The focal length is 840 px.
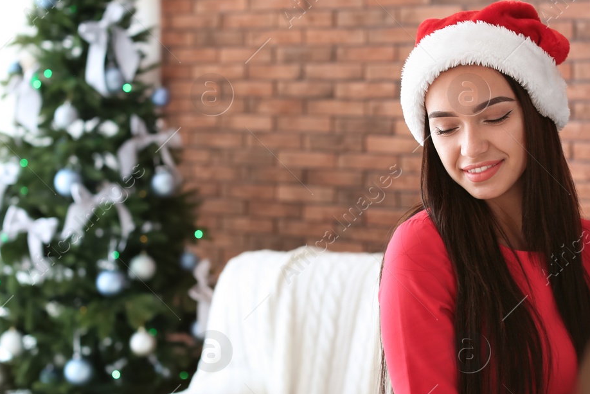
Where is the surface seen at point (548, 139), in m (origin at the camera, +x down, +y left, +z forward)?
(-0.09, -0.39, 1.28)

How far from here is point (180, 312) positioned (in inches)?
119

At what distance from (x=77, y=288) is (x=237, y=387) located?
0.65m

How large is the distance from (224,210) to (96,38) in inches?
44.6

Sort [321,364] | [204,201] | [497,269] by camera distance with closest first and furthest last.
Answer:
[497,269], [321,364], [204,201]

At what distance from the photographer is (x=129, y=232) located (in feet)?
9.33

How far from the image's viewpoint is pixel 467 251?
3.96ft

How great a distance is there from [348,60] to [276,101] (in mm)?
380

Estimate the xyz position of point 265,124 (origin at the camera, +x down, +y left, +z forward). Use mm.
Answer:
(-307, 123, 3605)

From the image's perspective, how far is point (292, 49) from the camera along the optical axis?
3511 mm

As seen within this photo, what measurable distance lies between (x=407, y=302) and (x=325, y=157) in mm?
2320

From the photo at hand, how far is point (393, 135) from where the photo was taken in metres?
3.28

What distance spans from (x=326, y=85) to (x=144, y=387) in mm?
1384

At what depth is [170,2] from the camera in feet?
12.7

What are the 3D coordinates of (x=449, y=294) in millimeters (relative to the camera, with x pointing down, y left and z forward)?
(139, -220, 1189)

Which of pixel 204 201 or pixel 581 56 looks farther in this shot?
pixel 204 201

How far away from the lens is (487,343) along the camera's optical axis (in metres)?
1.17

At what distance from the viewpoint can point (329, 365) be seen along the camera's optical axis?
2.64m

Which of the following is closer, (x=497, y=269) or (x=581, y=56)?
(x=497, y=269)

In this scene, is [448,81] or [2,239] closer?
[448,81]

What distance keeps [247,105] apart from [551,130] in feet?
8.09

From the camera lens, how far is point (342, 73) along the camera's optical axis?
11.2 feet

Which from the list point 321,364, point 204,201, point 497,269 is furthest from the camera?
point 204,201
